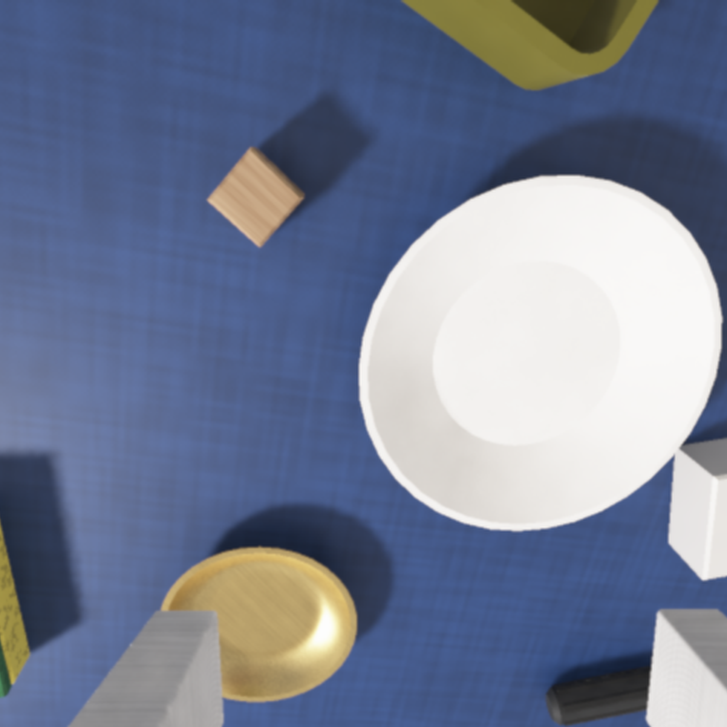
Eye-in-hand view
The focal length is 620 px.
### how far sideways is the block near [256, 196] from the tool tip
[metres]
About 0.050m left.

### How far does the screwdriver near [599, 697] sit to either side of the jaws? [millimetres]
Around 107mm right.

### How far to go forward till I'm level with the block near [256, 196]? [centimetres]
Something like 12.8cm.

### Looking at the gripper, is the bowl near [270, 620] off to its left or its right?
Confirmed: left.

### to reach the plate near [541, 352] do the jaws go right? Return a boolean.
True

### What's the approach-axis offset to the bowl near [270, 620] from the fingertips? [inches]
Approx. 7.2in.

